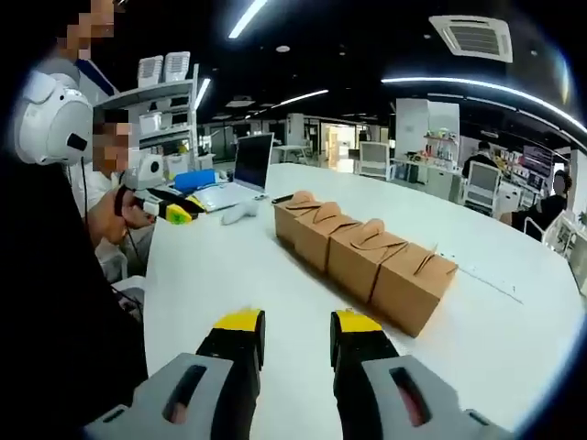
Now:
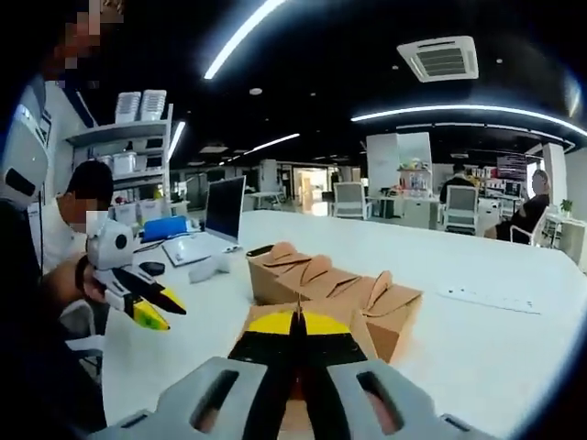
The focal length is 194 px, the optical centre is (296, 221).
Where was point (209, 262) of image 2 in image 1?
[238, 208]
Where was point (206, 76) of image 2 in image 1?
[232, 35]
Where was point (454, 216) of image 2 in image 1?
[473, 193]
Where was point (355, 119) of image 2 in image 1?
[385, 81]
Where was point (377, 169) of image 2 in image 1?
[404, 133]
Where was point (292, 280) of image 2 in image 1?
[307, 220]
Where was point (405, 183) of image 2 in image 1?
[431, 151]
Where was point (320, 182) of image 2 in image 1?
[347, 139]
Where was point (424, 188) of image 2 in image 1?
[449, 159]
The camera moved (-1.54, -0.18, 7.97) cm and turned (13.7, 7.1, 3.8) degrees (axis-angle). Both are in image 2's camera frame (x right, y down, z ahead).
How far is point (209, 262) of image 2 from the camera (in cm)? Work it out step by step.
Same point in image 1: (238, 208)
Lens distortion: too large to triangulate
Estimated depth ≈ 45.9 cm
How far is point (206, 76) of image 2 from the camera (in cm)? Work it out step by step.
Same point in image 1: (232, 35)
Lens distortion: too large to triangulate
Estimated depth ≈ 183.6 cm
